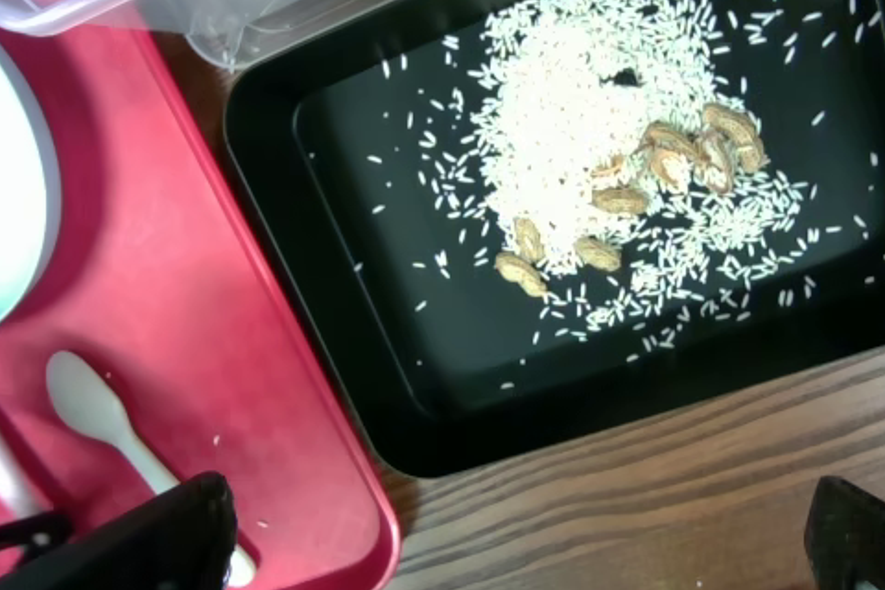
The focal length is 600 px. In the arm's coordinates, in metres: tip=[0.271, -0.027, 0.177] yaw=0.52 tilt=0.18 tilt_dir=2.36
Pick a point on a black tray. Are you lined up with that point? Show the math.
Black tray: at (421, 365)
Spot straight below the gripper: (541, 260)
Gap right in the picture ≈ -0.058 m
Gap up in the picture ≈ -0.055 m
Picture right, in the arm's axes = (cos(yaw), sin(yaw)) = (cos(0.52), sin(0.52)) = (0.868, 0.497)
Picture up, in the arm's axes = (-sin(yaw), cos(yaw)) = (-0.497, 0.868)
Move = gap right × picture right + gap up × picture up = -0.058 × (0.868, 0.497) + (-0.055) × (-0.497, 0.868) = (-0.023, -0.077) m
Target = tip + move = (0.271, -0.027) + (-0.023, -0.077) = (0.248, -0.104) m
Length of the move = √((-0.023)² + (-0.077)²) = 0.080 m
Lined up (within 0.02 m)? 0.080 ≥ 0.02, so no
